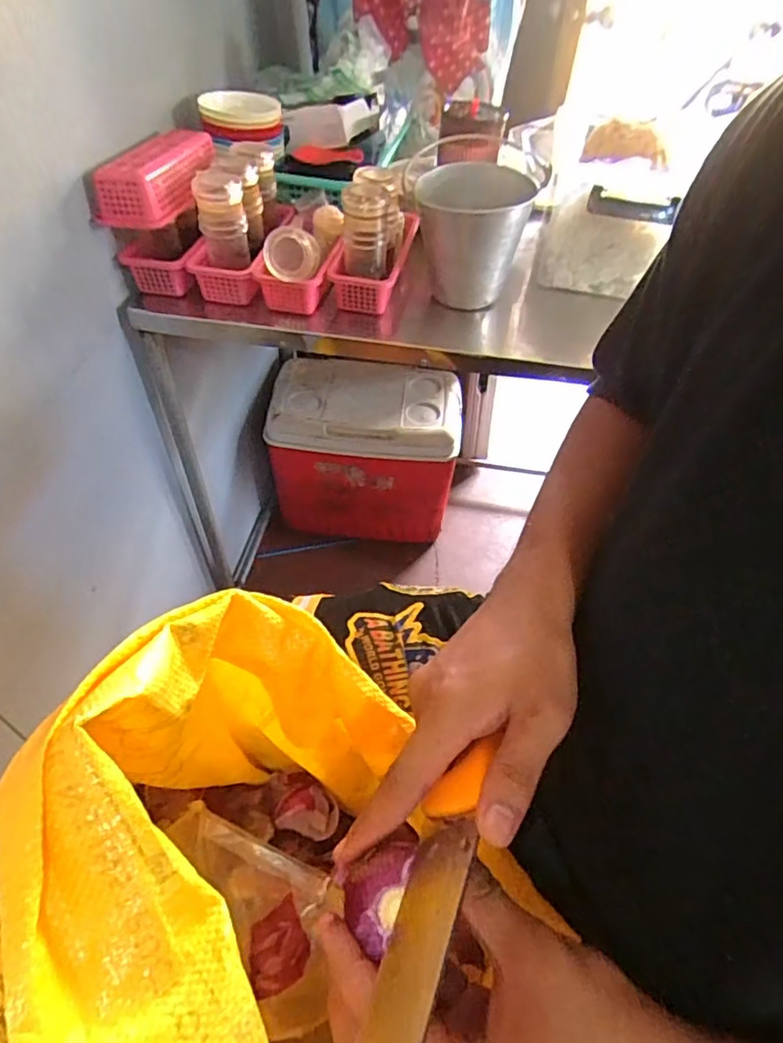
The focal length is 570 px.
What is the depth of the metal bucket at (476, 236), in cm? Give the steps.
Endpoints: (476, 161), (476, 311)
True span ≈ 19.9 cm
Span in the image = 311 - 161 = 150 px
Distance from the camera = focal length * true span / span in the image = 570 * 19.9 / 150 = 75.6 cm
